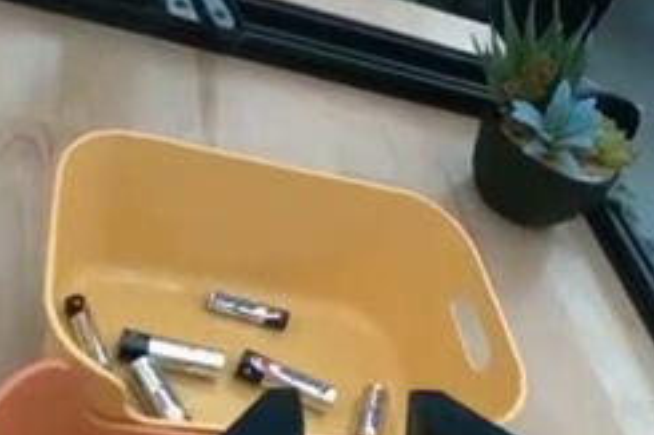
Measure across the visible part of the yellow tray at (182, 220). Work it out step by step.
Physical size: about 21.0 cm
Edges: (47, 266), (504, 318)
Size in pixels = sqrt((504 - 47)^2 + (318 - 266)^2) = 460 px
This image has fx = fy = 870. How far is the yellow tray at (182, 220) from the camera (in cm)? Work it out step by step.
Distance = focal length * physical size / size in pixels = 870 * 21.0 / 460 = 39.7 cm
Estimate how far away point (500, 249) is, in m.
0.574
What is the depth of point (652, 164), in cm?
269.3
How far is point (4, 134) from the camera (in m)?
0.480
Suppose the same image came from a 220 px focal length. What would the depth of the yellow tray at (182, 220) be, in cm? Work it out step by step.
Distance = focal length * physical size / size in pixels = 220 * 21.0 / 460 = 10.0 cm
